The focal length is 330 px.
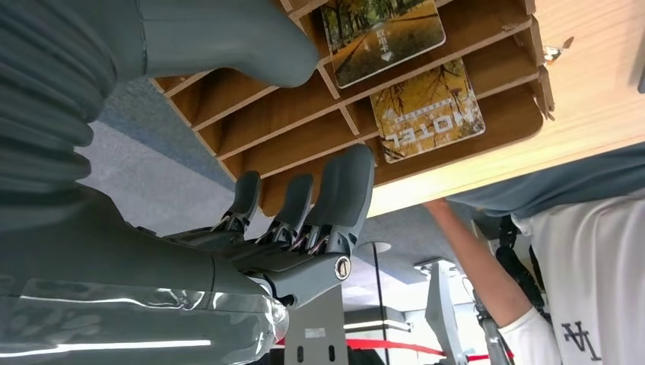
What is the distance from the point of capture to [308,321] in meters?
1.324

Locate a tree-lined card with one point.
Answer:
[382, 31]
